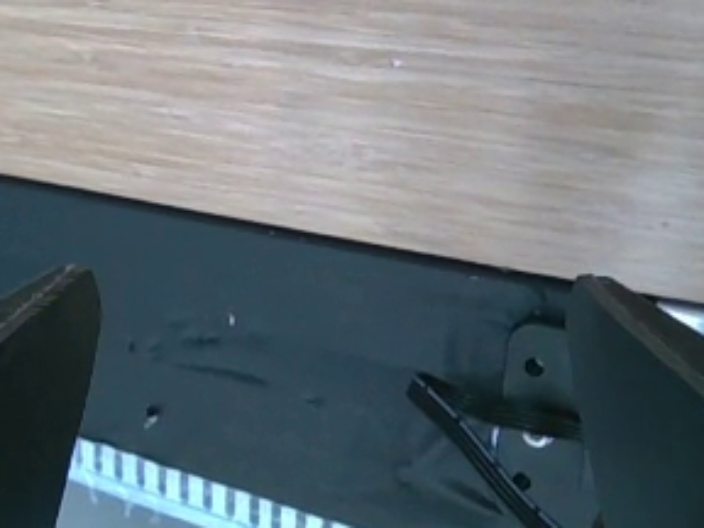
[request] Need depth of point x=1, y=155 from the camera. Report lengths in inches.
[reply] The depth is 16 inches.
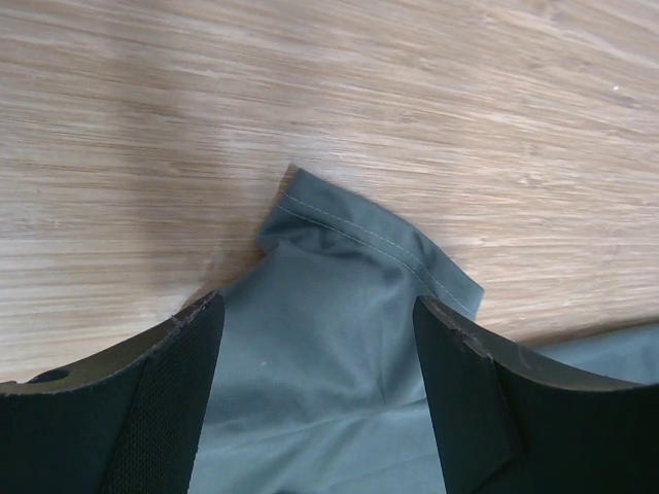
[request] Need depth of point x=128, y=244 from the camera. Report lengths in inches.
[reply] The depth is 6 inches.
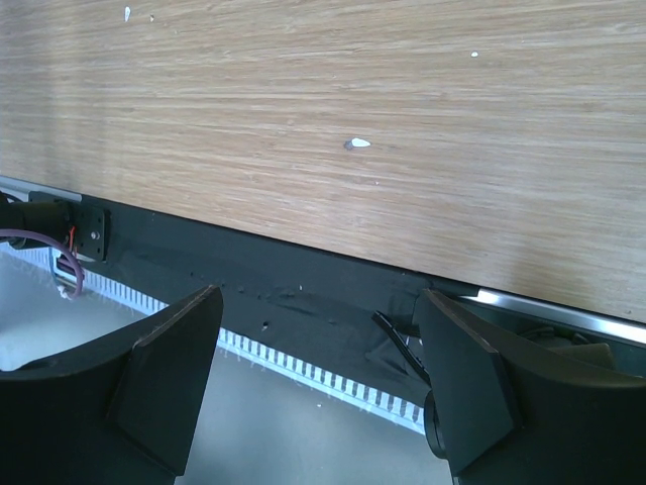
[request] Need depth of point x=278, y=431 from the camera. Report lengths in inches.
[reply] The depth is 16 inches.
